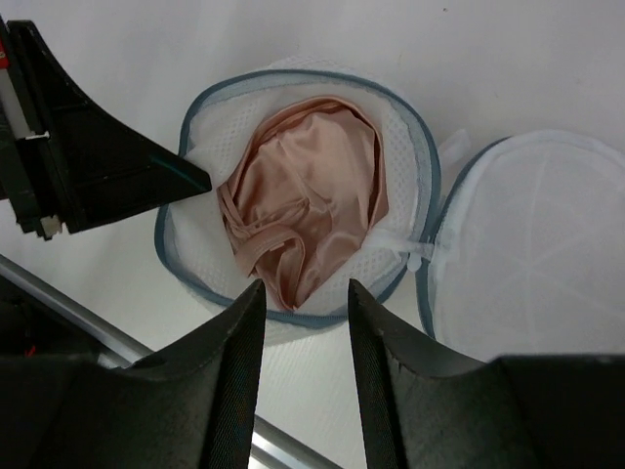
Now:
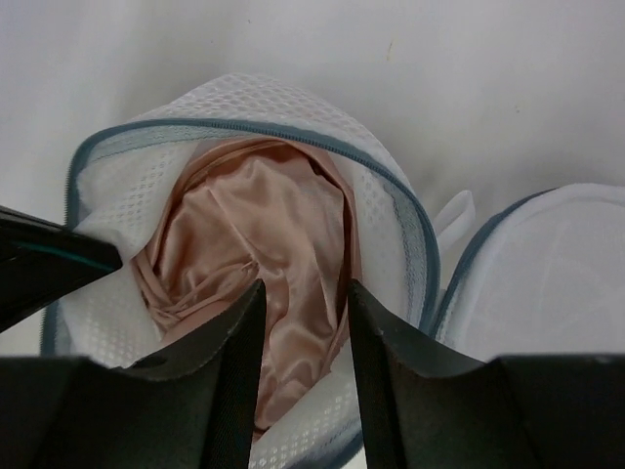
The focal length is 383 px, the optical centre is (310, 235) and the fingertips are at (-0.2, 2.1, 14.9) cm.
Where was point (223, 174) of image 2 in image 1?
[289, 128]
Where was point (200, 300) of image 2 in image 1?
[265, 224]
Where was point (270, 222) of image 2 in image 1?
[322, 163]
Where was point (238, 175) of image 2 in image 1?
[301, 128]
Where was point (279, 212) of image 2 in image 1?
[329, 155]
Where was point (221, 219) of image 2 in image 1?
[284, 166]
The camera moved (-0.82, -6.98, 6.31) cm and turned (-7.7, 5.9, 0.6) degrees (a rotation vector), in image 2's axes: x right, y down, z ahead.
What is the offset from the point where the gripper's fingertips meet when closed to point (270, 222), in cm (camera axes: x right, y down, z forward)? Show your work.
Match in image 1: (322, 163)
Lens distortion: small
Corrected for the turn = (322, 163) rotated by (7.7, -5.9, -0.6) degrees = (281, 108)
Shift in y = 108 - 222 = -114 px
Pixels from centre = 108 - 235 = -127 px
Depth = (focal length * move down - pixels from centre * move ahead) / shift = (383 * (-6.98) - (-127) * 6.31) / (-114) = (-2673.34 - (-801.37)) / (-114) = -1871.97 / (-114) = 16.4 cm
Right of the camera = (x - centre x) * depth / focal length = (270 - 310) * 16.4 / 383 = -1.7 cm
Down from the camera = (y - centre y) * depth / focal length = (222 - 235) * 16.4 / 383 = -0.6 cm
Offset = (right, down, depth) - fingertips = (-1.7, -0.6, 16.4) - (-0.2, 2.1, 14.9) = (-1.5, -2.7, 1.5) cm
Between the fingers? no
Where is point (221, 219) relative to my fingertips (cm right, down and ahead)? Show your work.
Match in image 1: (284, 166)
Lens distortion: small
Corrected for the turn = (284, 166) rotated by (7.7, -5.9, -0.6) degrees = (241, 110)
Shift in y = 110 - 219 = -109 px
Pixels from centre = 110 - 235 = -125 px
Depth = (focal length * move down - pixels from centre * move ahead) / shift = (383 * (-6.98) - (-125) * 6.31) / (-109) = (-2673.34 - (-788.75)) / (-109) = -1884.59 / (-109) = 17.3 cm
Right of the camera = (x - centre x) * depth / focal length = (221 - 310) * 17.3 / 383 = -4.0 cm
Down from the camera = (y - centre y) * depth / focal length = (219 - 235) * 17.3 / 383 = -0.7 cm
Offset = (right, down, depth) - fingertips = (-4.0, -0.7, 17.3) - (-0.2, 2.1, 14.9) = (-3.8, -2.8, 2.4) cm
Between the fingers? no
